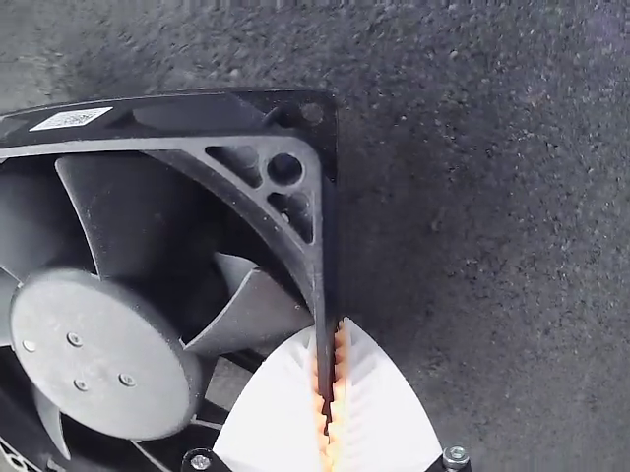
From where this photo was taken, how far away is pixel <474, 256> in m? 0.126 m
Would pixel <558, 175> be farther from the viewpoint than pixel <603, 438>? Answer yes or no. No
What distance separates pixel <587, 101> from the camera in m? 0.104 m
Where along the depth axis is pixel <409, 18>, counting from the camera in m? 0.103 m
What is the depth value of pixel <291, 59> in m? 0.111 m
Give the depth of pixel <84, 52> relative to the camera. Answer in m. 0.116 m
